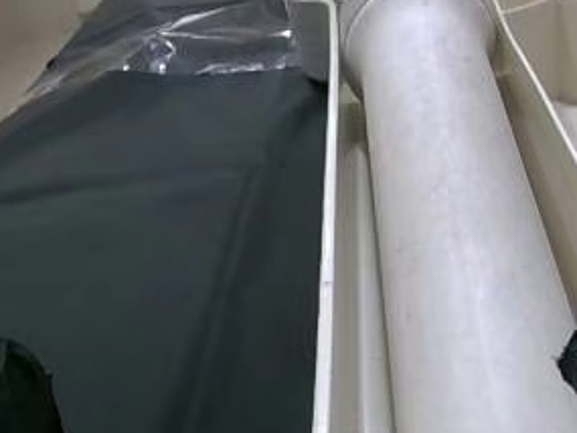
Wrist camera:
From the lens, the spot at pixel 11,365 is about 9.0 cm away.
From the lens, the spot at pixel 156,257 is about 26.5 cm away.
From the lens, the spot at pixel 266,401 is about 19.3 cm away.
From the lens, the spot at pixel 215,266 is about 25.1 cm away.
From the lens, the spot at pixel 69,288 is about 26.2 cm away.
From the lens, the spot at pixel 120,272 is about 26.3 cm away.
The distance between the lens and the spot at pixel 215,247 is 26.0 cm.
